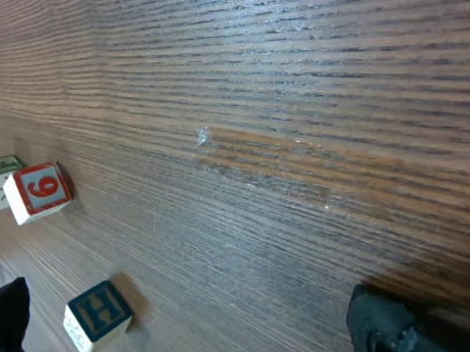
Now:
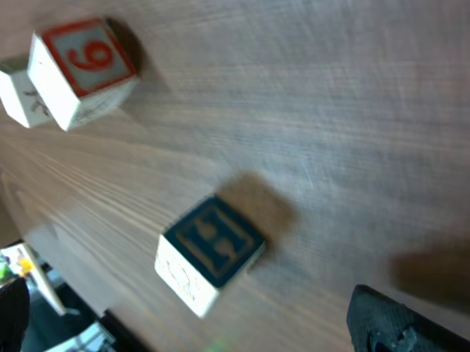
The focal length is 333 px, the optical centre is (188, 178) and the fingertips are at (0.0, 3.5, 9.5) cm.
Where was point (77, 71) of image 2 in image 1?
[32, 197]
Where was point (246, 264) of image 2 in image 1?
[117, 328]
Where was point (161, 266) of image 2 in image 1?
[66, 323]
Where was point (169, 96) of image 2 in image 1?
[86, 217]
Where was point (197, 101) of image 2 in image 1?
[100, 225]
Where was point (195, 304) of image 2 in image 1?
[83, 351]
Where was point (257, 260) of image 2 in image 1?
[129, 326]
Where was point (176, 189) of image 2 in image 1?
[89, 270]
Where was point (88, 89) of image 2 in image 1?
[37, 208]
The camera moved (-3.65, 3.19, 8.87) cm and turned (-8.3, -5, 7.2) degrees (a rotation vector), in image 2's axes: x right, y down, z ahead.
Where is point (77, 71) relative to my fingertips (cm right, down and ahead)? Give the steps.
Match in image 1: (32, 197)
Lens distortion: small
With the camera's turn undone = (32, 197) rotated by (8.3, 5, -7.2) degrees = (67, 166)
Disparity in y = 166 - 71 = 95 px
Pixels from centre = 166 - 178 = -12 px
Depth = (focal length · move down - pixels from centre · move ahead) / disparity = (333 · 3.19 - (-12) · 8.87) / 95 = (1062.27 - (-106.44)) / 95 = 1168.71 / 95 = 12.3 cm
Right of the camera = (x - centre x) · depth / focal length = (77 - 188) · 12.3 / 333 = -4.1 cm
Down from the camera = (y - centre y) · depth / focal length = (71 - 178) · 12.3 / 333 = -4.0 cm
From the fingertips = (right, down, depth) - fingertips = (-4.1, -4.0, 12.3) - (0.0, 3.5, 9.5) = (-4.1, -7.5, 2.8) cm
Would closing now pinch that exact spot? no
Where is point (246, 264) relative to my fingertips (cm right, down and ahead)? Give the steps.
Match in image 1: (117, 328)
Lens distortion: small
With the camera's turn undone = (117, 328) rotated by (8.3, 5, -7.2) degrees = (165, 277)
Disparity in x = 165 - 246 = -81 px
Pixels from centre = 165 - 188 = -23 px
Depth = (focal length · move right - pixels from centre · move ahead) / disparity = (333 · (-3.65) - (-23) · 8.87) / (-81) = (-1215.45 - (-204.01)) / (-81) = -1011.44 / (-81) = 12.5 cm
Right of the camera = (x - centre x) · depth / focal length = (246 - 188) · 12.5 / 333 = 2.2 cm
Down from the camera = (y - centre y) · depth / focal length = (264 - 178) · 12.5 / 333 = 3.2 cm
From the fingertips = (right, down, depth) - fingertips = (2.2, 3.2, 12.5) - (0.0, 3.5, 9.5) = (2.2, -0.3, 3.0) cm
Would closing now pinch that exact spot? no
